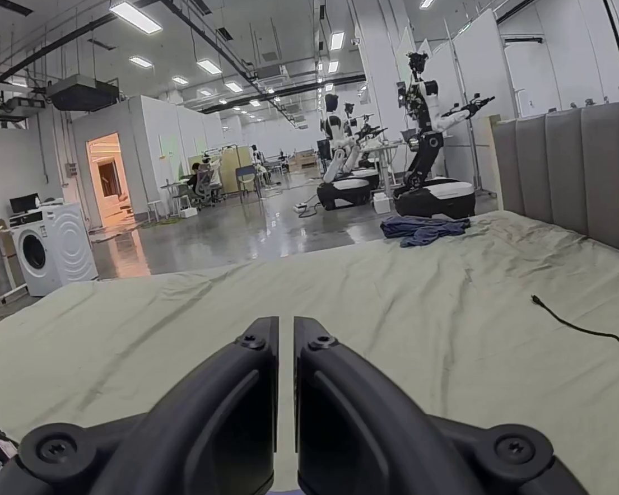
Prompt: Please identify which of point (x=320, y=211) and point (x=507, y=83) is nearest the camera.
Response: point (x=507, y=83)

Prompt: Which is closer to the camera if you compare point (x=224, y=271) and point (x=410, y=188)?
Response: point (x=224, y=271)

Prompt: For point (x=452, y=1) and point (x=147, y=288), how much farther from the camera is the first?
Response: 554 cm

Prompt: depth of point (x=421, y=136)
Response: 259 cm

